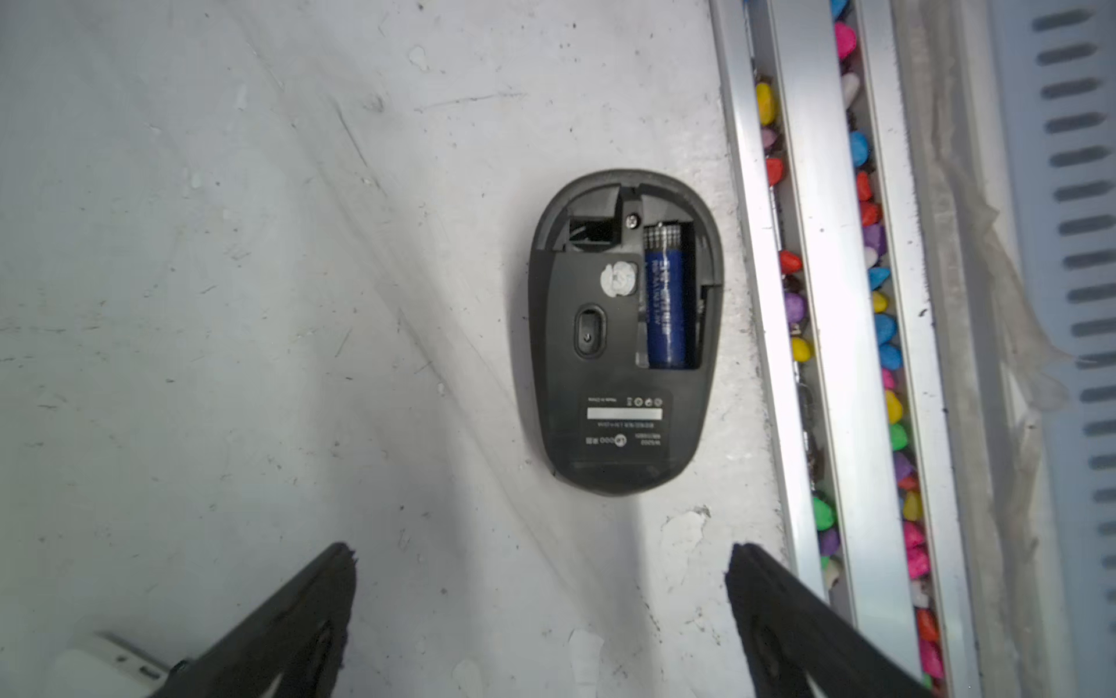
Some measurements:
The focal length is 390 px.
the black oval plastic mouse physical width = 0.059 m
